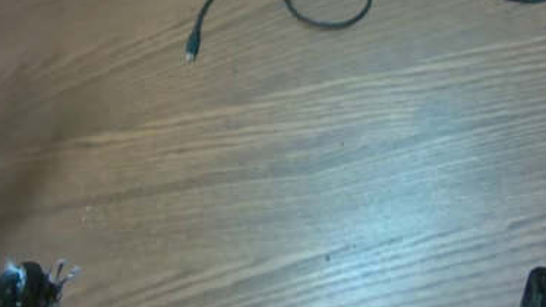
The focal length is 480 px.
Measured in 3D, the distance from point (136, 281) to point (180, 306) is 56 mm.
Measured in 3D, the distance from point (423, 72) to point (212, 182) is 239 mm.
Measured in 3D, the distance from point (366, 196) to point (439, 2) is 212 mm.
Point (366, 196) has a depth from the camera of 445 mm.
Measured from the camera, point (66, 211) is 542 mm away.
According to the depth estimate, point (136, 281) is 497 mm from the camera.
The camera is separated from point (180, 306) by 476 mm.
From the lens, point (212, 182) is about 497 mm away.
